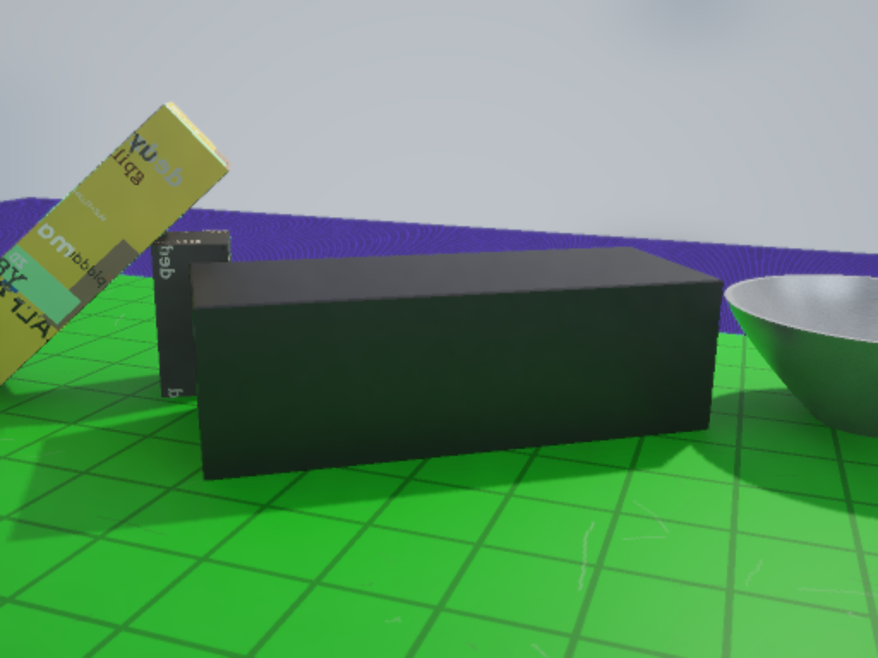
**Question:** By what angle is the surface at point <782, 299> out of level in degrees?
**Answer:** 56°.

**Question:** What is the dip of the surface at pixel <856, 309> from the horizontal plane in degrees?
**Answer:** 53°.

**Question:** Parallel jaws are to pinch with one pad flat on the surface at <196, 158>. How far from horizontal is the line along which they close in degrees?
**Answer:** 0°.

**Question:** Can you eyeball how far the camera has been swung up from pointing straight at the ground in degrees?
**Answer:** 75°.

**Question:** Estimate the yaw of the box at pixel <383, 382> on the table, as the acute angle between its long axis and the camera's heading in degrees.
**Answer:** 74°.

